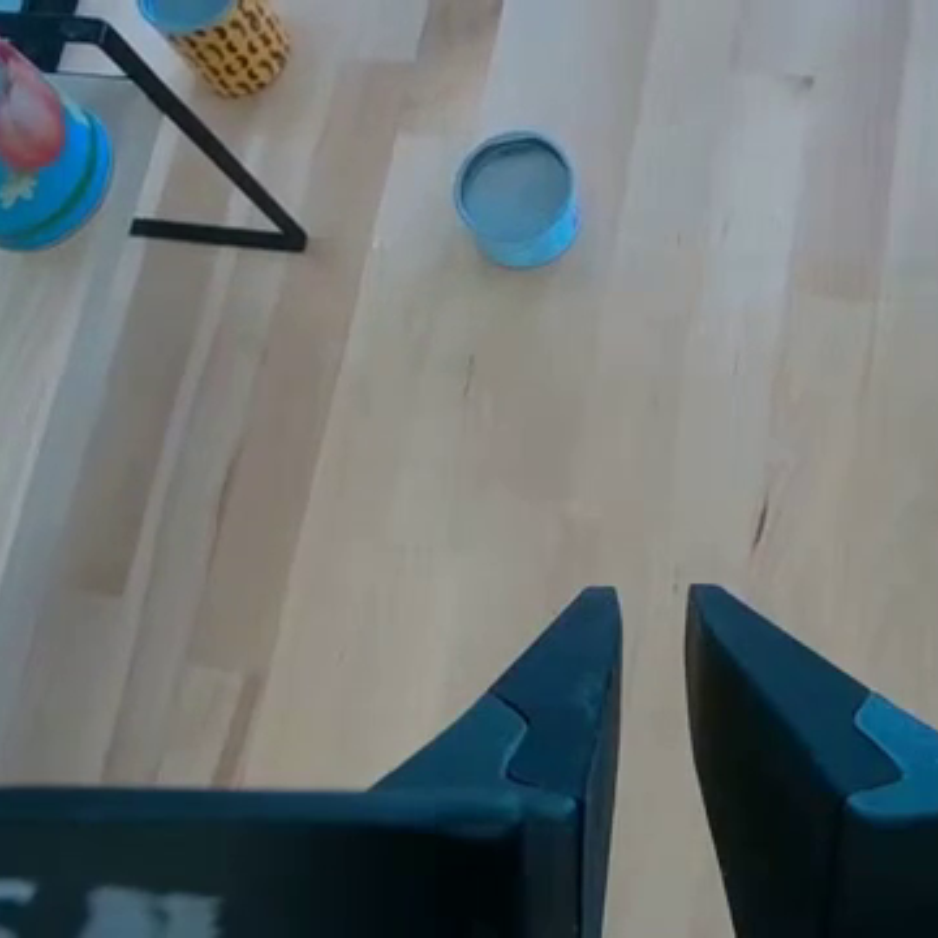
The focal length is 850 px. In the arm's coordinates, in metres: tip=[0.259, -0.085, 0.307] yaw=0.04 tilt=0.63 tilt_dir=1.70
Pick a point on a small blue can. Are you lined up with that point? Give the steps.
Small blue can: at (517, 201)
Spot straight below the gripper: (636, 696)
Gap right in the picture: about -0.057 m
Gap up in the picture: about 0.254 m
Picture right, in the arm's axes = (cos(yaw), sin(yaw)) = (cos(0.04), sin(0.04)) = (0.999, 0.040)
Picture up, in the arm's axes = (-sin(yaw), cos(yaw)) = (-0.040, 0.999)
Move = gap right * picture right + gap up * picture up = -0.057 * (0.999, 0.040) + 0.254 * (-0.040, 0.999) = (-0.067, 0.251) m
New position = tip + move = (0.259, -0.085) + (-0.067, 0.251) = (0.192, 0.166) m
Length of the move = sqrt((-0.067)^2 + 0.251^2) = 0.260 m
Lined up (within 0.02 m)? 0.260 >= 0.02, so no
